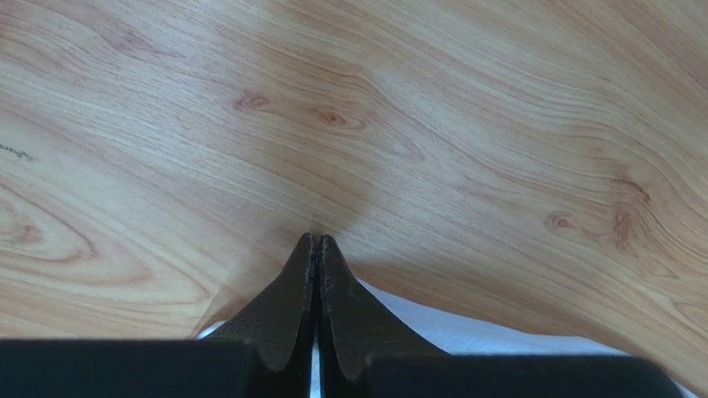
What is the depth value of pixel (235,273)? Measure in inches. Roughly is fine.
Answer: 6 inches
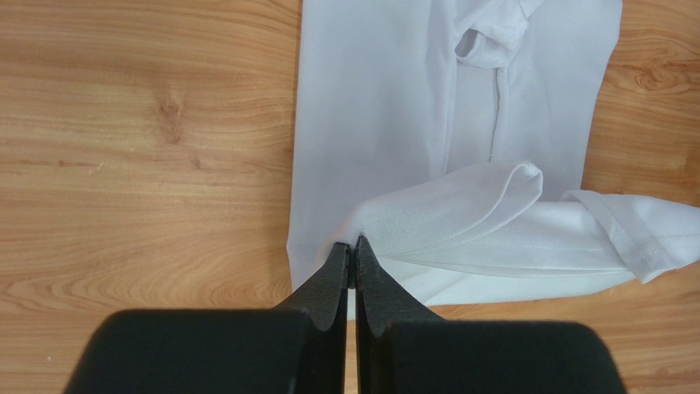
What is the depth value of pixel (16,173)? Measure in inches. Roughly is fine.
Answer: 8 inches
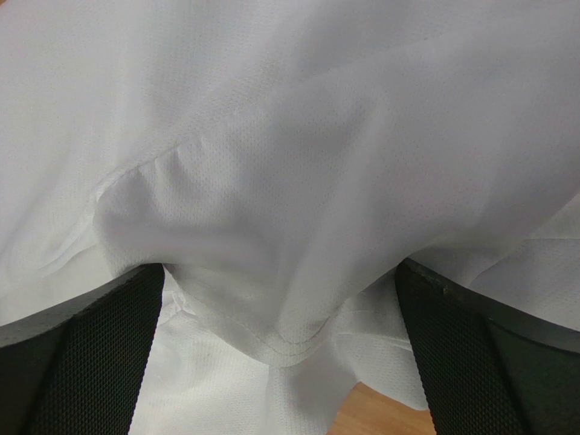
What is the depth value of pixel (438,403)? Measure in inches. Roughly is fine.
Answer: 4 inches
